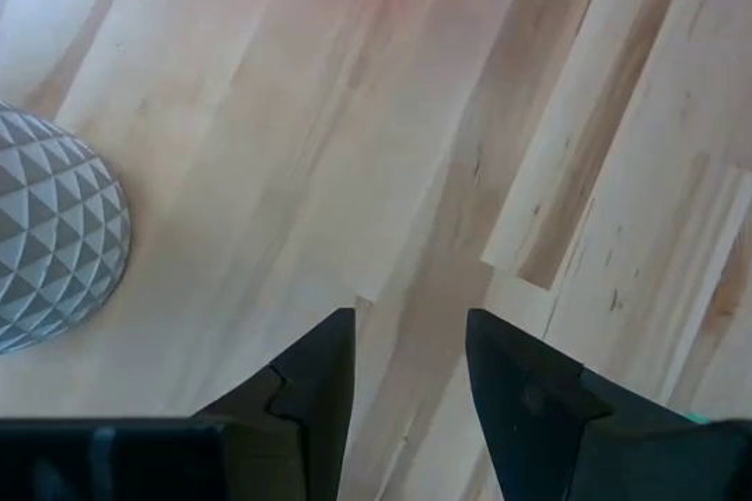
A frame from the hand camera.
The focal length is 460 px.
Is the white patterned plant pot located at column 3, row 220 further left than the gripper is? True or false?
True
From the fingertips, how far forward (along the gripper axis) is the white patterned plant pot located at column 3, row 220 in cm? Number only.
6.7
